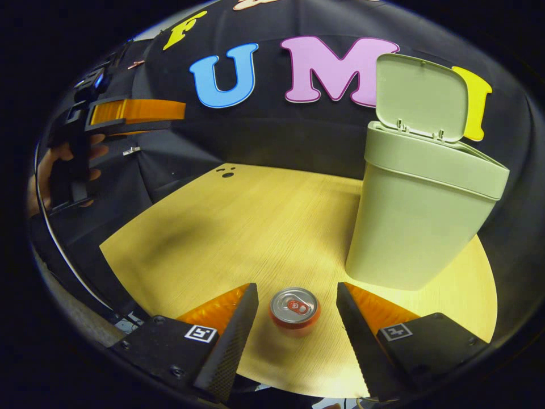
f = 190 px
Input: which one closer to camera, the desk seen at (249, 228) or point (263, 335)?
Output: point (263, 335)
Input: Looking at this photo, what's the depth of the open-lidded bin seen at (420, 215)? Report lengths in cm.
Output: 15.8
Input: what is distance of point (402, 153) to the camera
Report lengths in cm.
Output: 13.6
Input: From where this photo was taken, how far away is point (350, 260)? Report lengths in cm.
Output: 28.0
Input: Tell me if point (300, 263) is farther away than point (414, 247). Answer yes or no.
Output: yes
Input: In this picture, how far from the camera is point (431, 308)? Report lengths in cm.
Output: 17.6
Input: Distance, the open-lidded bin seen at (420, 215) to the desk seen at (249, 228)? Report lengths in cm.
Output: 37.1
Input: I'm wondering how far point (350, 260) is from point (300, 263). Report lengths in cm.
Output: 9.9
